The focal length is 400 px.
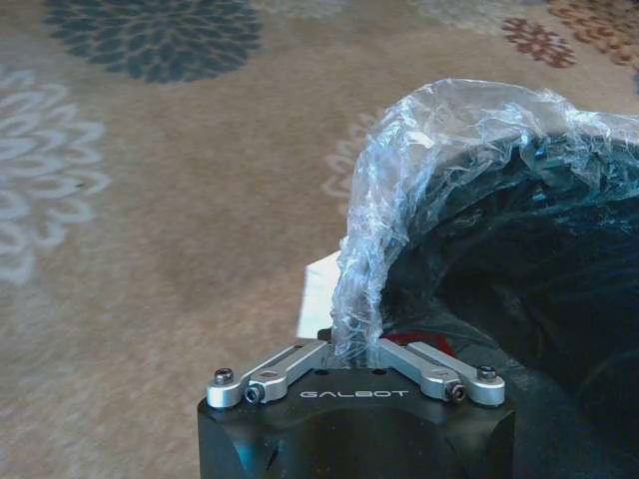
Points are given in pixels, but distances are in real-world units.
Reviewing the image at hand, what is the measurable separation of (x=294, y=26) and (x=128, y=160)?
47.9cm

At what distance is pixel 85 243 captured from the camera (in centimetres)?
47.5

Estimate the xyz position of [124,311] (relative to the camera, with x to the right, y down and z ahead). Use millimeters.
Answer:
(-224, 76, 444)

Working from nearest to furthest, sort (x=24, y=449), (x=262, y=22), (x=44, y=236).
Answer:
(x=24, y=449) → (x=44, y=236) → (x=262, y=22)

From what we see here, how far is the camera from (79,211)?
0.495 m

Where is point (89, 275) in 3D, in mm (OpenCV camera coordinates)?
(-271, 36, 457)

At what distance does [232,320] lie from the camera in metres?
0.467

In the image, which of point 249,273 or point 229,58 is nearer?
point 249,273

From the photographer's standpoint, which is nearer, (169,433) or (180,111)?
(169,433)

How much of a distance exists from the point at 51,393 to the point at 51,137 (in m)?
0.354

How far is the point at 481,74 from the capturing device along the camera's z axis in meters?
0.881

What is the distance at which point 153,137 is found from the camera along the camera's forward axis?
58.3cm

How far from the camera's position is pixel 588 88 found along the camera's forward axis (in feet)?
3.168

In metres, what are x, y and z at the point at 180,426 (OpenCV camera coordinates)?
(-0.144, 0.185, 0.398)

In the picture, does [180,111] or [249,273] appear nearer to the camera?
[249,273]

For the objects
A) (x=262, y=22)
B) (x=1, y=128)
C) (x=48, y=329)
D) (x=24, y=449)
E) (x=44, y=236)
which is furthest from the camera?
(x=262, y=22)

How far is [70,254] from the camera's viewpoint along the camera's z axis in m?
0.464

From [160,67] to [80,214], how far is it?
31.6 cm

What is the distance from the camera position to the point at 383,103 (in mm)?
750

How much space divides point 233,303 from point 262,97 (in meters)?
0.387

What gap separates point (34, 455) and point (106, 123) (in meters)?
0.437

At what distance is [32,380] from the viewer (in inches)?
15.37

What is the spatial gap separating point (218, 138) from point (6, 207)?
0.944ft
